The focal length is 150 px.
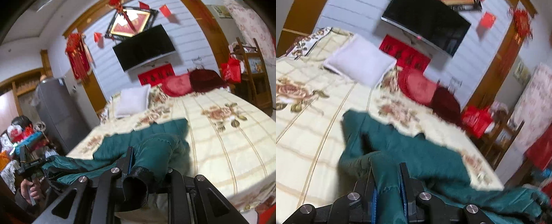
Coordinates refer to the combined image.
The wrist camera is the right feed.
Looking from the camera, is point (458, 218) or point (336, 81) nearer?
point (458, 218)

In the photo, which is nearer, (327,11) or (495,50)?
(327,11)

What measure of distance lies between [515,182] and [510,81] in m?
1.351

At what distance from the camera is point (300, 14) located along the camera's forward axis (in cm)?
89.8

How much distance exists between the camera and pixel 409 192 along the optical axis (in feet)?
0.251

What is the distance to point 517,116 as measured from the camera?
64.78 inches

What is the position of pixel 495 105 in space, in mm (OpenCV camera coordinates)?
(954, -103, 1640)

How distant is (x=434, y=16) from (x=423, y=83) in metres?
0.659

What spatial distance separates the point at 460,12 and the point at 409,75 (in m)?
0.911

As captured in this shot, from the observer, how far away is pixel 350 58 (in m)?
0.914

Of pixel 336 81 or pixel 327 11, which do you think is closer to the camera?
pixel 336 81

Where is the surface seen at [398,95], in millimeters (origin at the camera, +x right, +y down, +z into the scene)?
(-131, -145, 1299)

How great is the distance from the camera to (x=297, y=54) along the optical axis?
773 millimetres

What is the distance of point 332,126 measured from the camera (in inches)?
16.33

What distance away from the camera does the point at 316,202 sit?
198 millimetres

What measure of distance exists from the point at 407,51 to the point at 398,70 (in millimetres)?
202

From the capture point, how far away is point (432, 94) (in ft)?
4.912
